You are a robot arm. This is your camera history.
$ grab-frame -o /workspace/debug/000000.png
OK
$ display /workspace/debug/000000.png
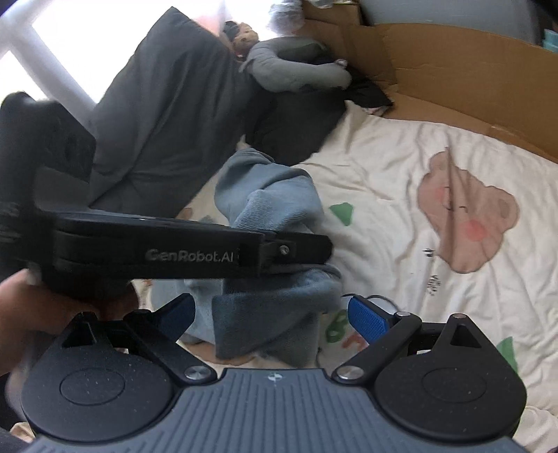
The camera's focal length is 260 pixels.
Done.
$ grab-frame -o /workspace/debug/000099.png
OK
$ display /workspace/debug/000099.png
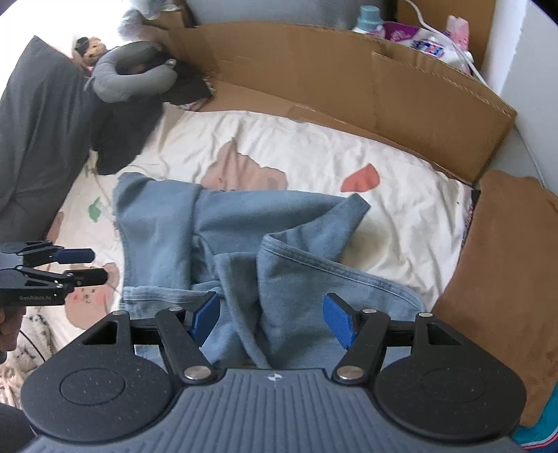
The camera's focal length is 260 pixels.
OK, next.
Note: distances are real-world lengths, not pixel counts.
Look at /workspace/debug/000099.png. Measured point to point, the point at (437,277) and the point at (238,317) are 30.3 cm apart.
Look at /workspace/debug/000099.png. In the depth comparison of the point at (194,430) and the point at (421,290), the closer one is the point at (194,430).
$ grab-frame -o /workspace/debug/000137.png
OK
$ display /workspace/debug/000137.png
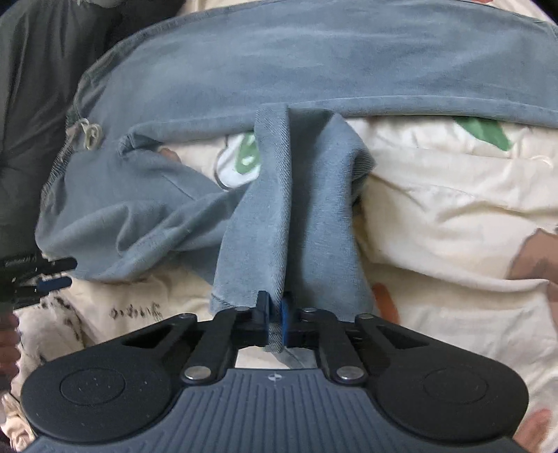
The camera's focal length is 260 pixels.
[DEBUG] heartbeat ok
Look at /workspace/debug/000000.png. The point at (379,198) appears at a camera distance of 41.4 cm.
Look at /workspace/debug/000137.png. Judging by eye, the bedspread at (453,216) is 16.3 cm from the camera.
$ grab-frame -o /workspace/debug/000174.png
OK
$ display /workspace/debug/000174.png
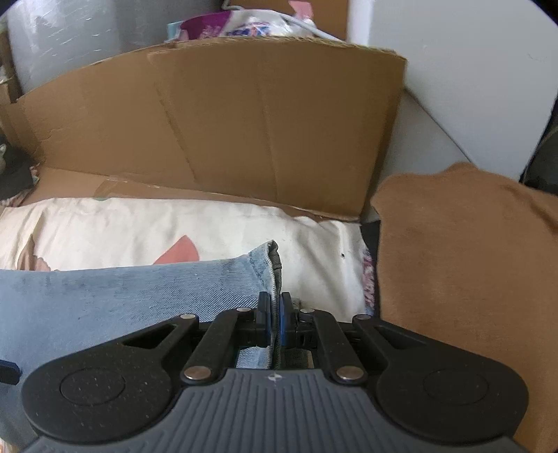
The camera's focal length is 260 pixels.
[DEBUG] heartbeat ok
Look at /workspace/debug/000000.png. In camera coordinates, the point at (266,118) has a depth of 64.5 cm.
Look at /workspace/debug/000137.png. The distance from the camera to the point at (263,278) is 13.7 cm.
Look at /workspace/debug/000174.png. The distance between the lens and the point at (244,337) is 8.9 cm.
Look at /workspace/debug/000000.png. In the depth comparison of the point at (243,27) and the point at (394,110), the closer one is the point at (394,110).
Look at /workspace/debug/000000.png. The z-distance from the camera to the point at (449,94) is 41.9 cm.
